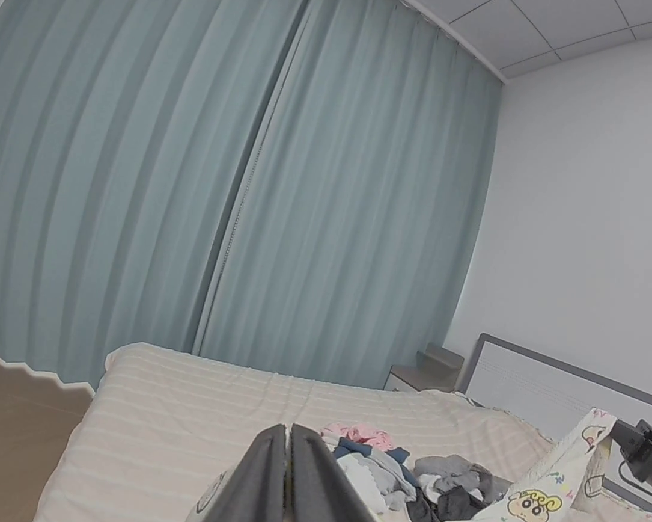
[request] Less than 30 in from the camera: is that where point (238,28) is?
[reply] no
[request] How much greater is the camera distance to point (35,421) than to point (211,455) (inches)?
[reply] 7.2 in
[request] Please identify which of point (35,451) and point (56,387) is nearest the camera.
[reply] point (35,451)
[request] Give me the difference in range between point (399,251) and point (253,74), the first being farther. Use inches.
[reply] 20.4 in
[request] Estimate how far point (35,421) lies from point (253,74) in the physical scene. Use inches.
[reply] 76.3 in
